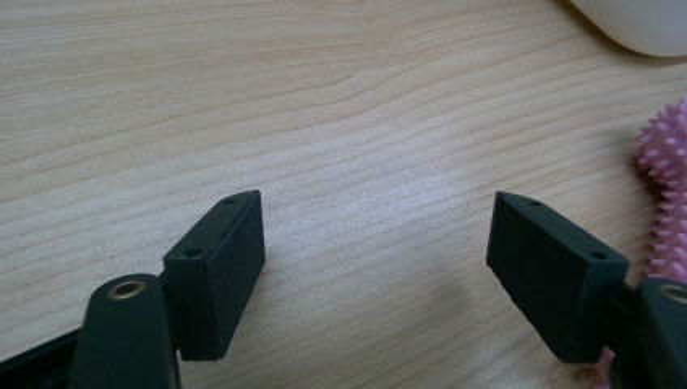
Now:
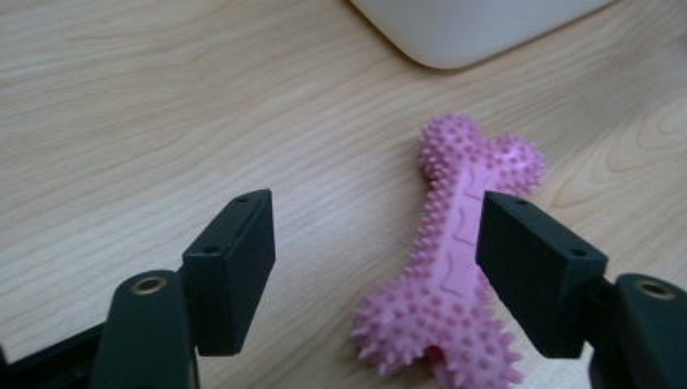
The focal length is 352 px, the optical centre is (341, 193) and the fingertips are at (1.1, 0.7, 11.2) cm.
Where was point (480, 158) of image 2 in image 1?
out of view
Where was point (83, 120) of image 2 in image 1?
[241, 42]
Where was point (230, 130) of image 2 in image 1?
[403, 81]
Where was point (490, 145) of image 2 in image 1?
out of view
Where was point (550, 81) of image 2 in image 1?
out of view
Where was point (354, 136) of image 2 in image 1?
[547, 114]
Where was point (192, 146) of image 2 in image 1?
[360, 90]
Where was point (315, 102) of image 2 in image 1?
[498, 69]
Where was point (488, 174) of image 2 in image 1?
out of view
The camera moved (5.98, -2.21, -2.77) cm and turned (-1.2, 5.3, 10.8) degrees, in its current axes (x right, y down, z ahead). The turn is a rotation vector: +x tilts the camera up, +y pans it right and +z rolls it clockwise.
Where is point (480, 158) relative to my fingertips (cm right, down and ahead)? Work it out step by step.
Same point in image 1: out of view, so can't triangulate
Depth by eye ≈ 15.0 cm
Right of the camera = (x - centre x) * depth / focal length = (480 - 341) * 15.0 / 352 = 5.9 cm
Down from the camera = (y - centre y) * depth / focal length = (158 - 193) * 15.0 / 352 = -1.5 cm
Offset = (right, down, depth) - fingertips = (5.9, -1.5, 15.0) - (1.1, 0.7, 11.2) = (4.8, -2.2, 3.8) cm
Would the fingertips close on that exact spot? no
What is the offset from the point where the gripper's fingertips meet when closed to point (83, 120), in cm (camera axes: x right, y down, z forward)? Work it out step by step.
Same point in image 1: (241, 42)
Lens distortion: small
Corrected for the turn = (241, 42) rotated by (1.2, -5.3, -10.8) degrees = (175, 53)
Disparity in x = 175 - 83 = 92 px
Pixels from centre = 175 - 341 = -166 px
Depth = (focal length * move right - pixels from centre * move ahead) / disparity = (352 * 5.98 - (-166) * (-2.77)) / 92 = (2104.96 - 459.82) / 92 = 1645.14 / 92 = 17.9 cm
Right of the camera ≈ -13.3 cm
Down from the camera ≈ -3.7 cm
Offset = (right, down, depth) - fingertips = (-13.3, -3.7, 17.9) - (1.1, 0.7, 11.2) = (-14.4, -4.4, 6.7) cm
Would the fingertips close on that exact spot? no
